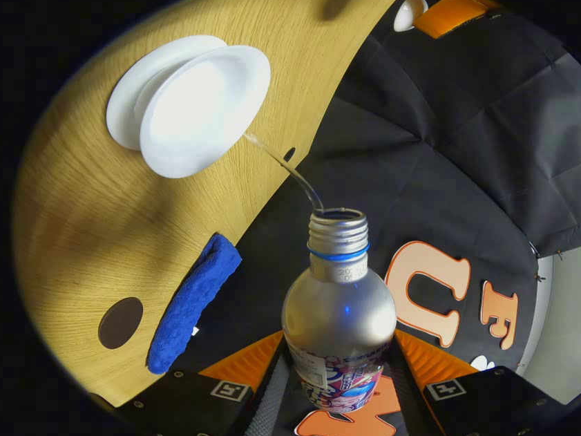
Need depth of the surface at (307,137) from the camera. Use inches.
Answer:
Estimated at 21.2 in.
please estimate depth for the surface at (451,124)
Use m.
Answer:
Depth: 0.505 m.
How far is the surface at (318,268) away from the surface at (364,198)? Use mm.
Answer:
~558 mm
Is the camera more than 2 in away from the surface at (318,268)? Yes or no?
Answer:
yes
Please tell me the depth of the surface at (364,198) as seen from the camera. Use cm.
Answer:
It's about 60.6 cm away.
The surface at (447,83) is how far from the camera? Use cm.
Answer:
Estimated at 38.6 cm.
